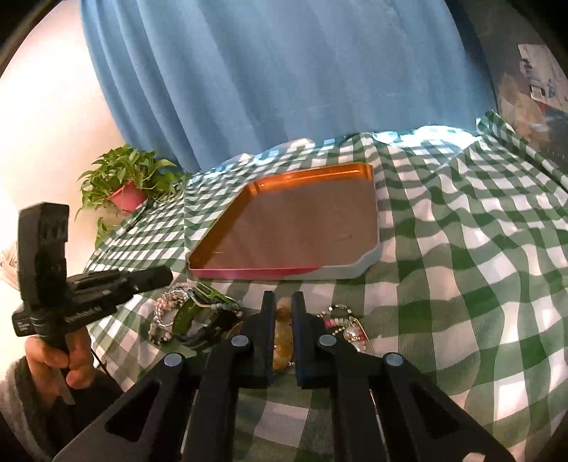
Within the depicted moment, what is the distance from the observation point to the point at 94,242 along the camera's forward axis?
65.0cm

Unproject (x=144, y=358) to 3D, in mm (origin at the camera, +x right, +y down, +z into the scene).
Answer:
(-160, 134, 188)

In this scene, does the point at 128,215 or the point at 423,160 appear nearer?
the point at 423,160

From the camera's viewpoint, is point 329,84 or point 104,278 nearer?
point 104,278

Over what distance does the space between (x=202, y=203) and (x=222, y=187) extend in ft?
0.22

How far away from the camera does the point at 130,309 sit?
0.889 feet

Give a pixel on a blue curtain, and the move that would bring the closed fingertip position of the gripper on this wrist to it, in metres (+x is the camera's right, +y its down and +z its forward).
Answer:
(284,71), offset (0.002, -0.466, 0.301)

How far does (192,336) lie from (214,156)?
2.123ft

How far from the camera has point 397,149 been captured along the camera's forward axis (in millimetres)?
373

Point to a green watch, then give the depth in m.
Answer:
(199,313), 0.221 m

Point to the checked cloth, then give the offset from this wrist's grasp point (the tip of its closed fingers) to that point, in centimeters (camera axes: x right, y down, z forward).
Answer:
(462, 249), offset (17.0, -2.9, 2.8)

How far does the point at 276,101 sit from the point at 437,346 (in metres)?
0.64

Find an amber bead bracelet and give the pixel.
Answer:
(283, 334)

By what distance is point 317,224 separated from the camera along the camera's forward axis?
28.0 centimetres

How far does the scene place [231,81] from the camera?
18.55 inches

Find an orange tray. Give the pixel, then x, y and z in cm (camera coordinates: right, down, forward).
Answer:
[295,227], at (1.6, -1.8, 29.1)

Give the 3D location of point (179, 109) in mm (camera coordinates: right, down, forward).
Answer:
(-336, -427, 555)

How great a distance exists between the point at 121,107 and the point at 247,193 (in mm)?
820

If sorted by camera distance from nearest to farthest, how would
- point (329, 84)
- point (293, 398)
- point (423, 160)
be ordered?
point (293, 398) < point (423, 160) < point (329, 84)

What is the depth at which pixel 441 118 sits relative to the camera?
0.35 meters

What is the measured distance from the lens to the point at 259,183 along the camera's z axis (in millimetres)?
442

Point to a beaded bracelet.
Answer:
(167,313)

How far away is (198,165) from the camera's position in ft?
2.34
